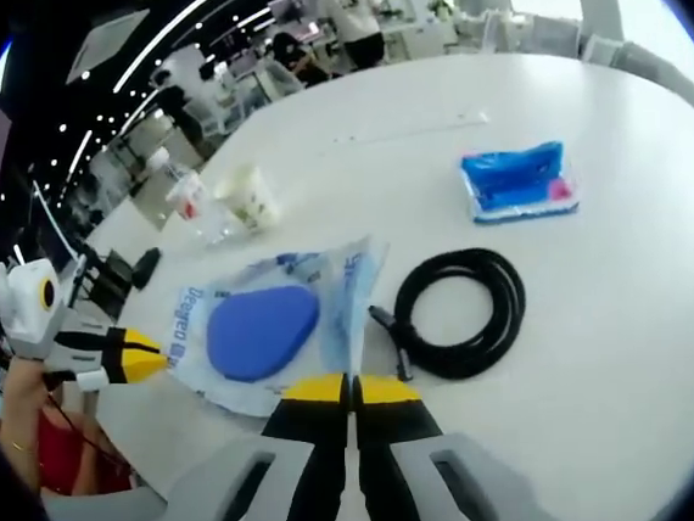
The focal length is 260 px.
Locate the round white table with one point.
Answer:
(638, 340)

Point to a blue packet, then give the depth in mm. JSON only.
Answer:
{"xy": [518, 181], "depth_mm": 220}

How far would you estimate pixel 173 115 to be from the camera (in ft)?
7.776

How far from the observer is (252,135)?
0.673 meters

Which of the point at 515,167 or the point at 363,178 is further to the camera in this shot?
the point at 363,178

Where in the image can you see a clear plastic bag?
(339, 278)

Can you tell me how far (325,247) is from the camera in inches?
11.03

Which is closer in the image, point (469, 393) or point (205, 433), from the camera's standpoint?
point (469, 393)

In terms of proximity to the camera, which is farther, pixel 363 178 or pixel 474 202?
pixel 363 178

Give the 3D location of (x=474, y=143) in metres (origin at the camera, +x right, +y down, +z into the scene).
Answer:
(0.177, -0.164, 0.302)

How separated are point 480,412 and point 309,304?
0.139 meters

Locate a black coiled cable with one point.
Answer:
(460, 311)

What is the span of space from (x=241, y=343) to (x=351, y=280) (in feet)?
0.299

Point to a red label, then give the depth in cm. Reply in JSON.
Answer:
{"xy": [186, 200], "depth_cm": 30.4}

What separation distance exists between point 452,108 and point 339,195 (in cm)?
27.8

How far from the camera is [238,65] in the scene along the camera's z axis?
7.816 ft

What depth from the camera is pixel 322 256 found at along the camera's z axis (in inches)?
6.79

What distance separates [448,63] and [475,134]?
1.652ft

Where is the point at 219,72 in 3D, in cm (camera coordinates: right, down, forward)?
(-159.1, -234.3, 228.9)

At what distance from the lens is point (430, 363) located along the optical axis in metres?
0.165

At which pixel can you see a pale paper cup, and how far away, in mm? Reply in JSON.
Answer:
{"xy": [248, 196], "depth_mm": 295}

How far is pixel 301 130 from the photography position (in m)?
0.533

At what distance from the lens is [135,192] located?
3827 millimetres
